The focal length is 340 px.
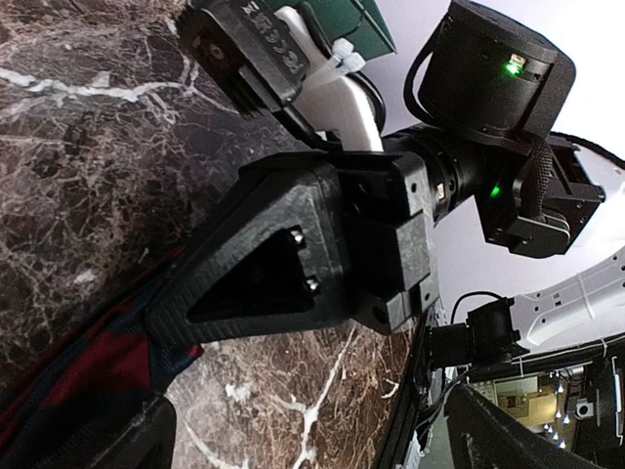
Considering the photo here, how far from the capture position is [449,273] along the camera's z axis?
0.63 metres

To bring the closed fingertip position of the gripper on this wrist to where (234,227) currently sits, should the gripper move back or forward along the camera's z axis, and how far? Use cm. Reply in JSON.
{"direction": "forward", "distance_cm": 2.1}

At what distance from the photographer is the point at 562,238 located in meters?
0.16

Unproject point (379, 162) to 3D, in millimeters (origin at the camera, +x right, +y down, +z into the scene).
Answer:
(27, -26, 115)

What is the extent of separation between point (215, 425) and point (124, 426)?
8.1 centimetres

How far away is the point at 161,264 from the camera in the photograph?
13.6cm

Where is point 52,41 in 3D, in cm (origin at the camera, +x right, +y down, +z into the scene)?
(-11.2, -8.6, 10.2)

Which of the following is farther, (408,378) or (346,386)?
(408,378)

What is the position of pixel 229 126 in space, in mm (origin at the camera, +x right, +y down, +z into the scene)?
(-47, -69, 200)

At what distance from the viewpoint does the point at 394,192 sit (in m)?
0.11

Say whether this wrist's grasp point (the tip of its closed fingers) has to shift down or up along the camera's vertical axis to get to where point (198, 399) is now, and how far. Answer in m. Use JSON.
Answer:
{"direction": "down", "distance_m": 0.020}

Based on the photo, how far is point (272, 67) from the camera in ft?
0.34

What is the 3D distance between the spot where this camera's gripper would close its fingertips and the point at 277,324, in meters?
0.04

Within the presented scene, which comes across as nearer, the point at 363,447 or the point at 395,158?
the point at 395,158

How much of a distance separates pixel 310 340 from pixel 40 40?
23.3cm

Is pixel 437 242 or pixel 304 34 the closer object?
pixel 304 34

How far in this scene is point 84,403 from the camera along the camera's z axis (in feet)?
0.26

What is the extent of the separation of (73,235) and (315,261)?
0.09m

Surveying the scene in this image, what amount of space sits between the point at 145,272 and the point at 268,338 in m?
0.09

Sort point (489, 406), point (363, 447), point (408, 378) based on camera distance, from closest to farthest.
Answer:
point (489, 406), point (363, 447), point (408, 378)

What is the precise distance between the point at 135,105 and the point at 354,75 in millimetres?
104

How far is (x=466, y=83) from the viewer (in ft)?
0.42

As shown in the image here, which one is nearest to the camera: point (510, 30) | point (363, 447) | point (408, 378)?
point (510, 30)

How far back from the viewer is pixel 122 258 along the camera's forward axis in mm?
122

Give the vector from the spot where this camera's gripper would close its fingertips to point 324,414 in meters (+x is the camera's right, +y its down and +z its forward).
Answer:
(0.012, 0.072, 0.121)

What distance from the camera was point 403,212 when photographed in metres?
0.11

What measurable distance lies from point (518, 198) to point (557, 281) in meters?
0.57
